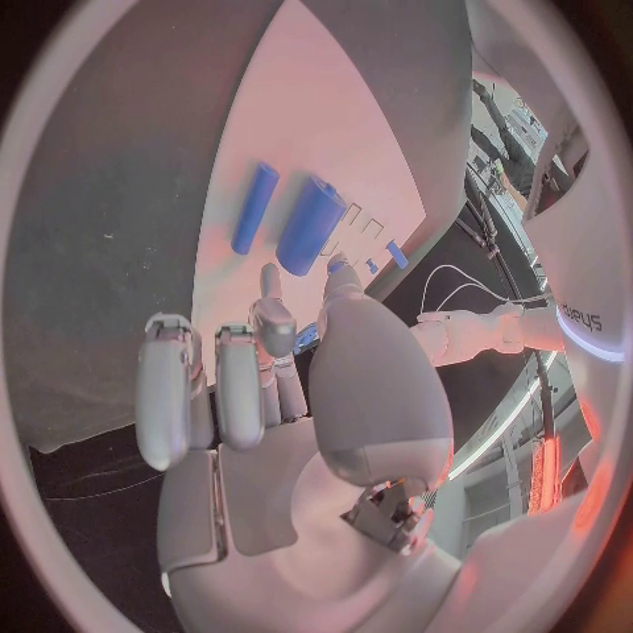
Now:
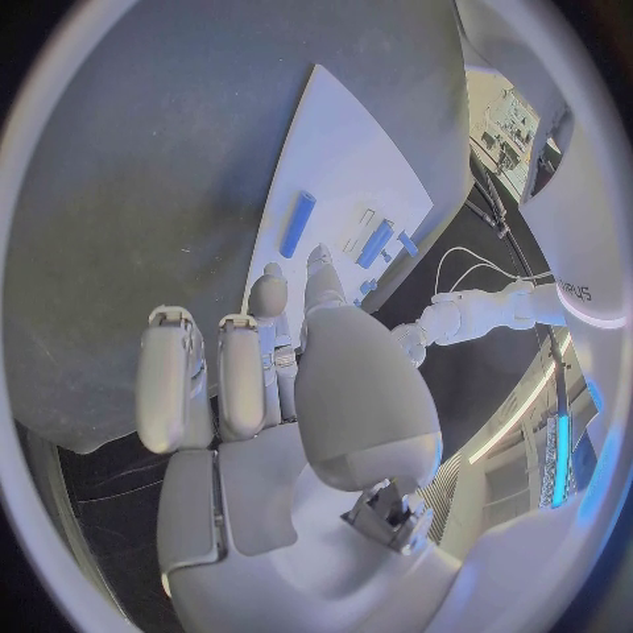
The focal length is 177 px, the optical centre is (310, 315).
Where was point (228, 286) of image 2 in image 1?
[173, 286]
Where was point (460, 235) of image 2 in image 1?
[449, 253]
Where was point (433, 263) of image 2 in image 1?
[420, 279]
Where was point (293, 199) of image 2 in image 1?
[252, 174]
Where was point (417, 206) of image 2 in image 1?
[409, 213]
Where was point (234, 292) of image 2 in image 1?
[181, 293]
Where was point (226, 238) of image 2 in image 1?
[162, 221]
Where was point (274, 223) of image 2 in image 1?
[226, 205]
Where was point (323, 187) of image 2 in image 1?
[295, 164]
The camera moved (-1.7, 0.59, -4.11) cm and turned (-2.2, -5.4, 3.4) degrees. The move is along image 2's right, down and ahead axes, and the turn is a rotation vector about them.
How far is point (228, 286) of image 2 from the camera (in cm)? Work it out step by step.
Match in image 1: (173, 286)
Lens distortion: too large to triangulate
Depth by eye ≈ 16.6 cm
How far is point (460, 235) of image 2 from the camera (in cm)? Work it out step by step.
Match in image 1: (449, 253)
Lens distortion: too large to triangulate
Depth by eye ≈ 56.0 cm
